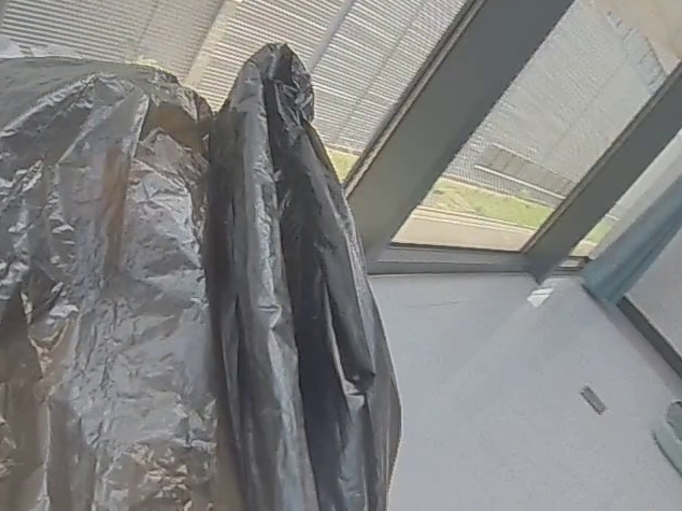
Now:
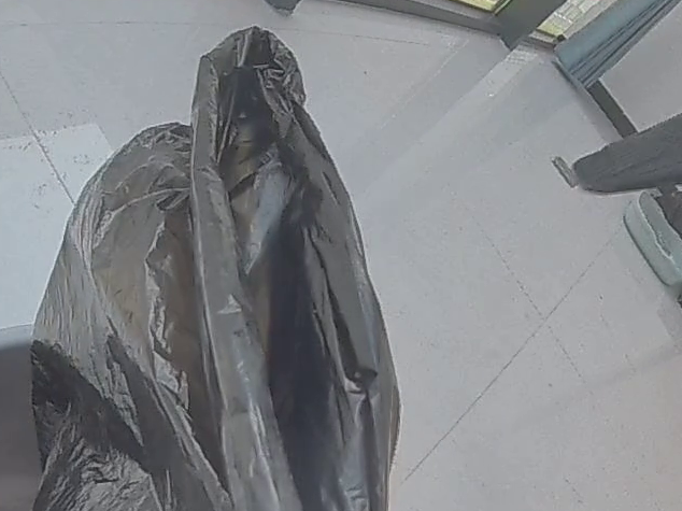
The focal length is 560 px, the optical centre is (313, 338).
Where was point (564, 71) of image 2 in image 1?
[591, 291]
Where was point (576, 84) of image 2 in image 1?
[603, 302]
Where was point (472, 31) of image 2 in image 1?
[504, 275]
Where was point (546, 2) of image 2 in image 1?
[575, 233]
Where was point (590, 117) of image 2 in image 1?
[618, 332]
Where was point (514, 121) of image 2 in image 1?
[543, 349]
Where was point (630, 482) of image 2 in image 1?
out of view
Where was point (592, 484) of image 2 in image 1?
out of view
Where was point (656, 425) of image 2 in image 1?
out of view
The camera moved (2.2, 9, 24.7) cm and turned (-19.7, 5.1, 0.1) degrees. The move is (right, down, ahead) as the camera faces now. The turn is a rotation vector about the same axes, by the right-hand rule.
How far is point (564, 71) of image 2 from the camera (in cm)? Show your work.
Same point in image 1: (591, 291)
Lens distortion: too large to triangulate
Depth by eye: about 257.8 cm
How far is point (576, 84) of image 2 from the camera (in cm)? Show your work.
Same point in image 1: (603, 302)
Lens distortion: too large to triangulate
Depth by eye: about 260.8 cm
